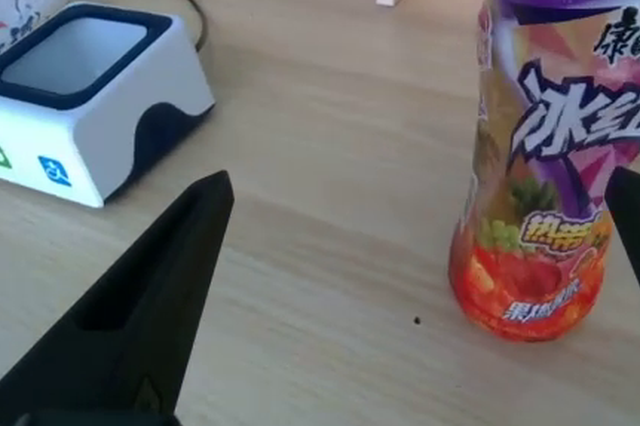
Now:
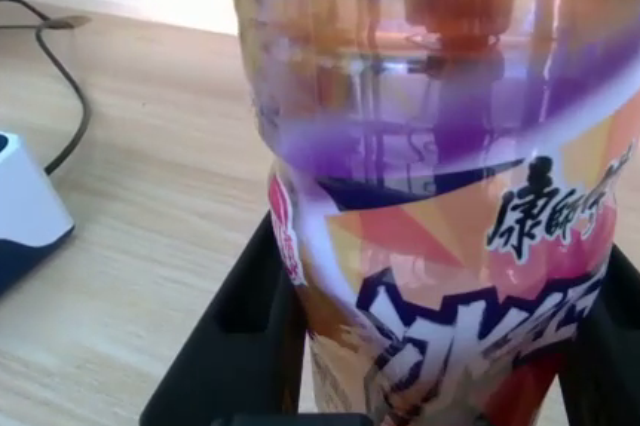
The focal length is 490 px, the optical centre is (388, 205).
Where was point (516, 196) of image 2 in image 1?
moved
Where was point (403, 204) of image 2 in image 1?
moved
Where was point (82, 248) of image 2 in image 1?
[221, 123]
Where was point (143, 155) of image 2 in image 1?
[258, 53]
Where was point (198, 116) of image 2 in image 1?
[301, 22]
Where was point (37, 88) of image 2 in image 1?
[156, 1]
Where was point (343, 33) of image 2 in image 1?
out of view
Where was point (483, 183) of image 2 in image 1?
moved
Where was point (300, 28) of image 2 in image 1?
out of view
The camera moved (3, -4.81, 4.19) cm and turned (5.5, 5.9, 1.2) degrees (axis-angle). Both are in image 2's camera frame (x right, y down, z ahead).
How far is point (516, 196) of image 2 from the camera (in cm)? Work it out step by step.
In image 1: it moved, so can't triangulate
Depth by eye ~ 6.3 cm
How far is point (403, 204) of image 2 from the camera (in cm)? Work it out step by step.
In image 1: it moved, so can't triangulate
Depth by eye ~ 6.3 cm
